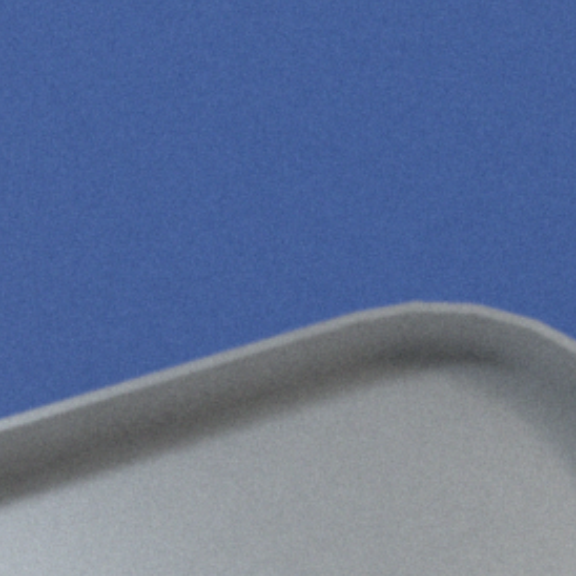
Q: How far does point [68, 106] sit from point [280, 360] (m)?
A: 0.111 metres
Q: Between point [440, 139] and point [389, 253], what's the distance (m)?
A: 0.041 metres
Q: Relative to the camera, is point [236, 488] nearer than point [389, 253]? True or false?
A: true
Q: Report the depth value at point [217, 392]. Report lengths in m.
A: 0.146 metres
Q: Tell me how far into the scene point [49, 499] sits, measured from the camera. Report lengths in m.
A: 0.138 metres
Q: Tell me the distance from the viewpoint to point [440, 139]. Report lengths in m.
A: 0.203 metres
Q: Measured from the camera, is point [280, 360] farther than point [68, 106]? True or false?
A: false
